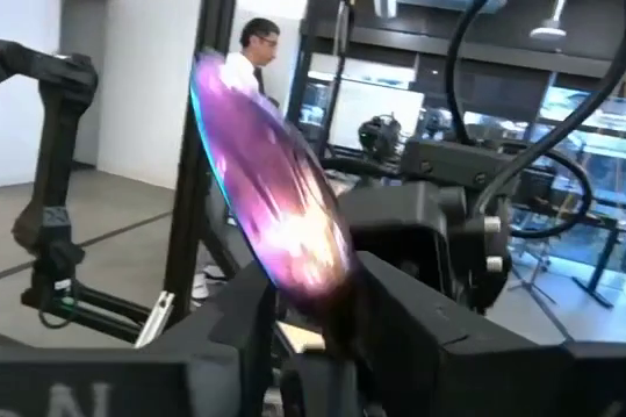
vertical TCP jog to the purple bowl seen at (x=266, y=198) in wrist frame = up 2.7 cm
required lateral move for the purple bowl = left
